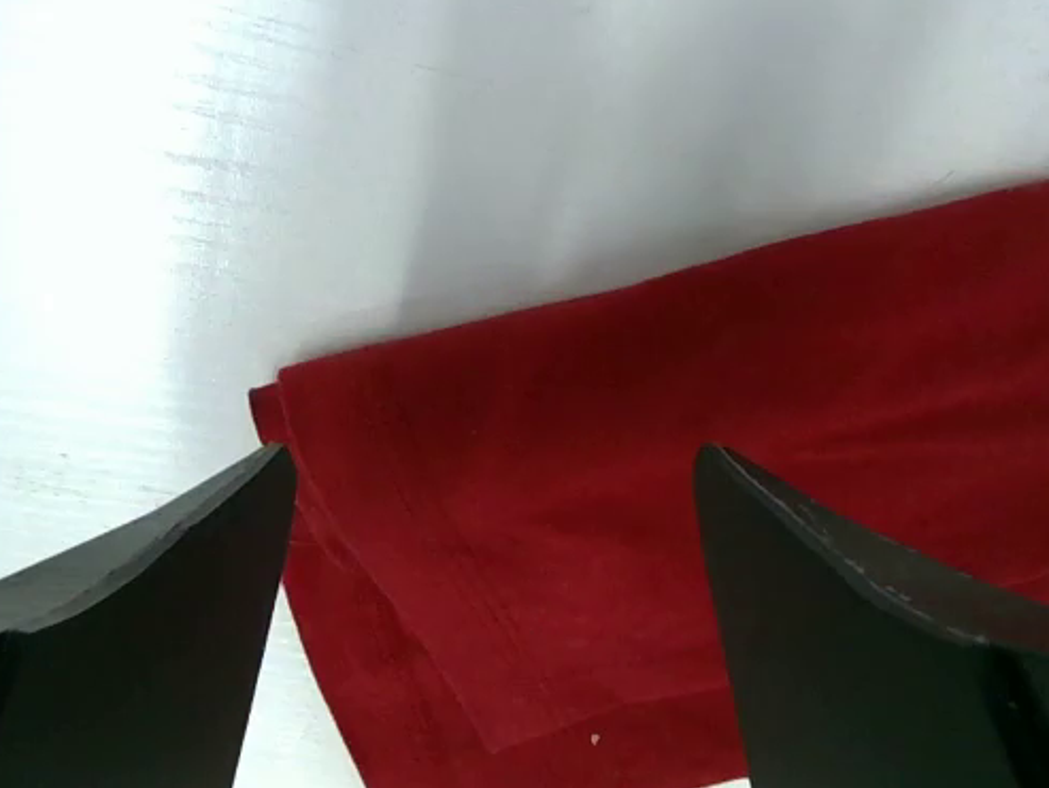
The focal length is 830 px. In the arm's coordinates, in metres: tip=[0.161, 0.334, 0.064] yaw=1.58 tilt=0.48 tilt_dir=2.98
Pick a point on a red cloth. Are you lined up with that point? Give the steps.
Red cloth: pixel (956, 371)
Going straight down, the gripper lands at: (477, 379)
Error right in the image ≈ 0.113 m
Error up in the image ≈ -0.002 m
Image right, in the arm's axes = (cos(yaw), sin(yaw)) = (cos(1.58), sin(1.58)) = (-0.009, 1.000)
Image up, in the arm's axes = (-sin(yaw), cos(yaw)) = (-1.000, -0.009)
Move = error right * image right + error up * image up = 0.113 * (-0.009, 1.000) + (-0.002) * (-1.000, -0.009) = (0.001, 0.113) m
Target = tip + move = (0.161, 0.334) + (0.001, 0.113) = (0.162, 0.447) m
Length of the move = sqrt(0.001^2 + 0.113^2) = 0.113 m
Lined up (within 0.02 m)? 0.113 >= 0.02, so no
